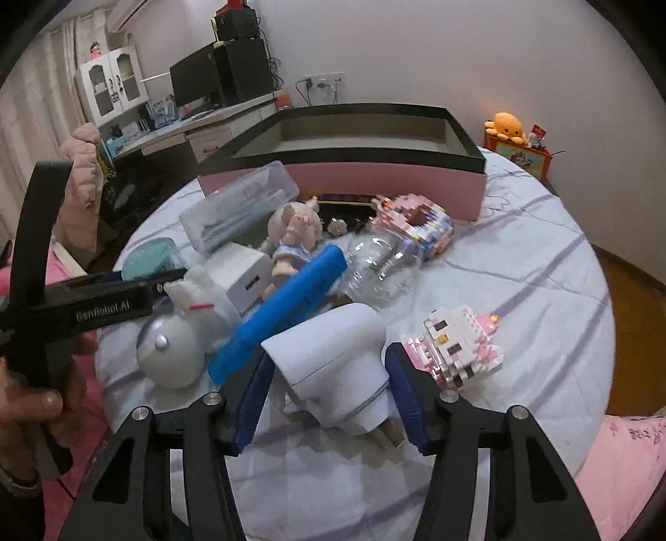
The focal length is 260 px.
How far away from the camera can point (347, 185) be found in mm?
208

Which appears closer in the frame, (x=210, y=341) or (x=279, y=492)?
(x=279, y=492)

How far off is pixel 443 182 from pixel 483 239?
57 millimetres

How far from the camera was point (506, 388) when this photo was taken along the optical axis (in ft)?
0.340

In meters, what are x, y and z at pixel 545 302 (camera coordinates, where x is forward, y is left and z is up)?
(0.131, -0.151, -0.012)

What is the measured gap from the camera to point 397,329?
141 millimetres

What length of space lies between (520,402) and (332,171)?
21.2cm

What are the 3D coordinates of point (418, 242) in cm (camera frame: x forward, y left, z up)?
(16.4, -6.1, 2.9)

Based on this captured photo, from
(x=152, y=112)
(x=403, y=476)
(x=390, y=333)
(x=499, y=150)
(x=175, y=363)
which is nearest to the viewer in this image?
(x=403, y=476)

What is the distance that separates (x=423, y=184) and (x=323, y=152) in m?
0.086

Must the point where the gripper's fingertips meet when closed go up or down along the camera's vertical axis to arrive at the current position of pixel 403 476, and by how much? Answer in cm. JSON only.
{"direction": "down", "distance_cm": 4.8}

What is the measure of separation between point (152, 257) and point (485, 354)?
224 mm

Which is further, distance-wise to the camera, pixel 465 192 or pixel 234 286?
pixel 465 192

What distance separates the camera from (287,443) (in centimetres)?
10.5

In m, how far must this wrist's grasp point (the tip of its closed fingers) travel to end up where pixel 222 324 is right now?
0.061

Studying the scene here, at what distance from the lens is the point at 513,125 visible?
27.79 inches

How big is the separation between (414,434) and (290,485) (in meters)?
0.068

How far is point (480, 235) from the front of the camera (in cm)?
18.2

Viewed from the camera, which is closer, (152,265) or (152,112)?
(152,265)

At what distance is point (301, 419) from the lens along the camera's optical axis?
0.113m

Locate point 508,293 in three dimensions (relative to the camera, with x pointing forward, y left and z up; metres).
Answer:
(0.142, -0.121, -0.005)

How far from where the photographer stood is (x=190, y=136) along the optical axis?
1.002m

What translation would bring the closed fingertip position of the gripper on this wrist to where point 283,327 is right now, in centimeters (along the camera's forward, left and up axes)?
(0.5, 2.5, 1.4)

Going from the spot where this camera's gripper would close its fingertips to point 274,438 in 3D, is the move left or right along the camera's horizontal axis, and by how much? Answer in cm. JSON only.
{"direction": "left", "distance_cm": 2.7}

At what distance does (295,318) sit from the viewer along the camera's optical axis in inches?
5.49

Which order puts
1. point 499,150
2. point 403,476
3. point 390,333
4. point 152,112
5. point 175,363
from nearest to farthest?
1. point 403,476
2. point 175,363
3. point 390,333
4. point 499,150
5. point 152,112

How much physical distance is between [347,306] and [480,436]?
0.239ft
